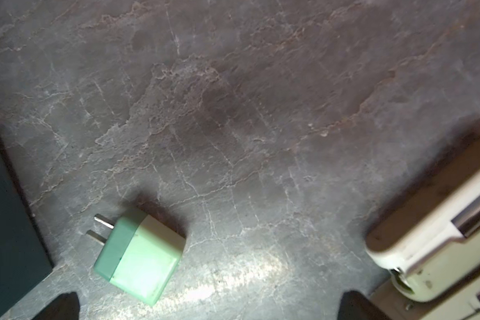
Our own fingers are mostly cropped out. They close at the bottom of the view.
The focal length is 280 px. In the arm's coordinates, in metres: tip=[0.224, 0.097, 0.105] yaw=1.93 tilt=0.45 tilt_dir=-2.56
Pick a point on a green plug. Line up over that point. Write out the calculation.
Green plug: at (139, 257)
Where the gripper would land: (221, 227)
Error right in the picture ≈ -0.049 m
Error up in the picture ≈ -0.011 m
Picture right, in the arm's axes = (cos(yaw), sin(yaw)) = (cos(1.93), sin(1.93)) = (-0.352, 0.936)
Picture up, in the arm's axes = (-sin(yaw), cos(yaw)) = (-0.936, -0.352)
Move = error right × picture right + error up × picture up = -0.049 × (-0.352, 0.936) + (-0.011) × (-0.936, -0.352) = (0.028, -0.042) m
Goal = tip + move = (0.224, 0.097) + (0.028, -0.042) = (0.252, 0.055) m
Length of the move = √(0.028² + (-0.042)²) = 0.050 m
Lined up already (within 0.02 m)? 0.050 ≥ 0.02, so no
